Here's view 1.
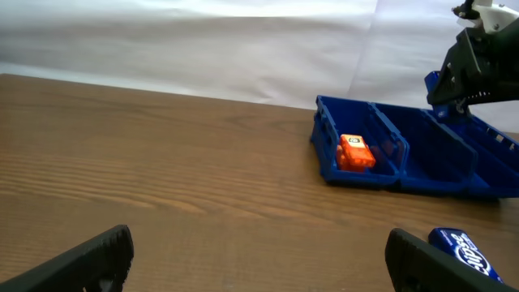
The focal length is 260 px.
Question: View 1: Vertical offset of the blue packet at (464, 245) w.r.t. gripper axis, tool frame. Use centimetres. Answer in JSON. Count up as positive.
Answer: {"up_cm": -15.0}

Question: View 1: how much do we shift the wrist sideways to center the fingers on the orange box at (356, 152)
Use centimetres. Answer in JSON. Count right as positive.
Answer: {"right_cm": 13.5}

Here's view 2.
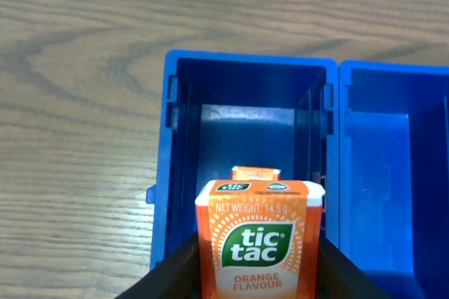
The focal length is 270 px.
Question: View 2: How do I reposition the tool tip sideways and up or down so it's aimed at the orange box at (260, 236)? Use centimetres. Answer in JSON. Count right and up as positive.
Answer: {"right_cm": 0.3, "up_cm": 1.8}

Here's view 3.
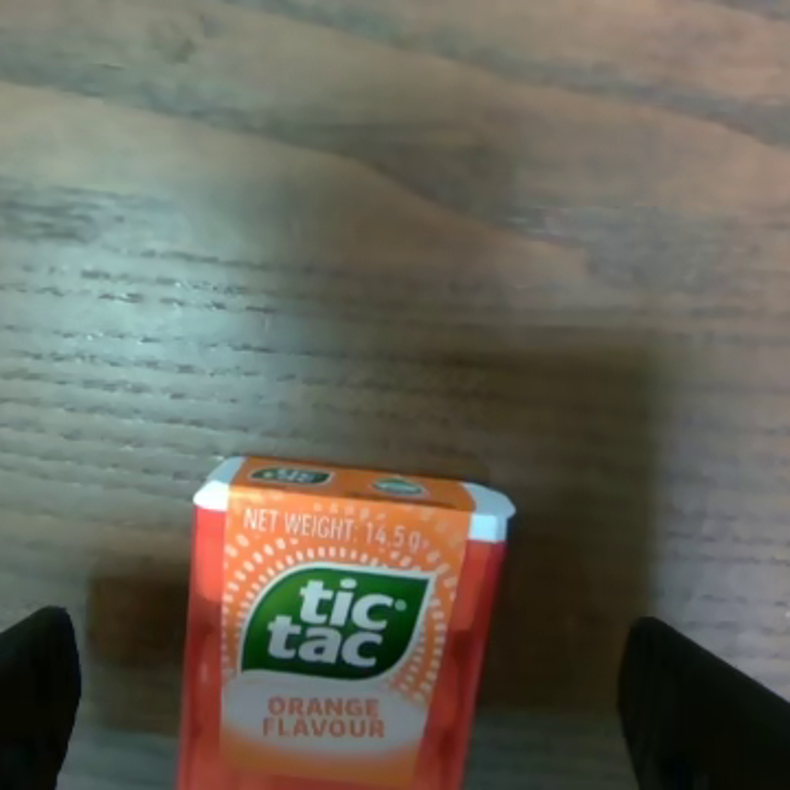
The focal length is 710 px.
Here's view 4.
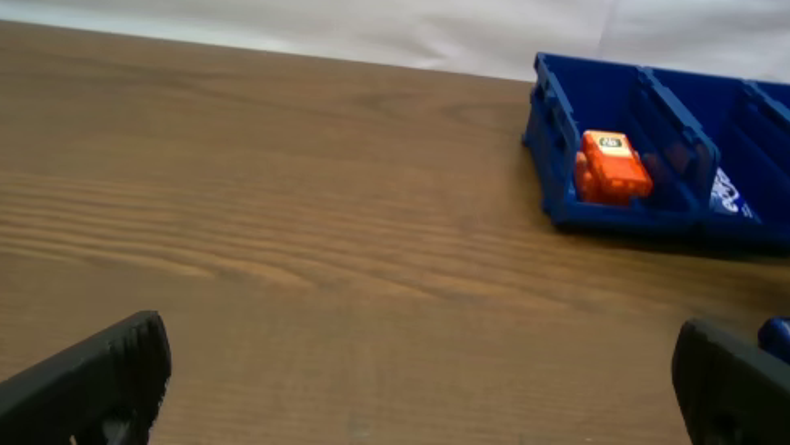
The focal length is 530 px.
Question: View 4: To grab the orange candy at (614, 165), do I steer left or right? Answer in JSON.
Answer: {"value": "right"}

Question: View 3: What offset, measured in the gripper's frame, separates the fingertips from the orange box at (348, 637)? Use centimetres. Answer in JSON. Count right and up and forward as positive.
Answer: {"right_cm": 0.2, "up_cm": 1.0, "forward_cm": -0.6}

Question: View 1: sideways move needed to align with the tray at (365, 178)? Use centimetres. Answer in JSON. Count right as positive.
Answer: {"right_cm": 14.0}

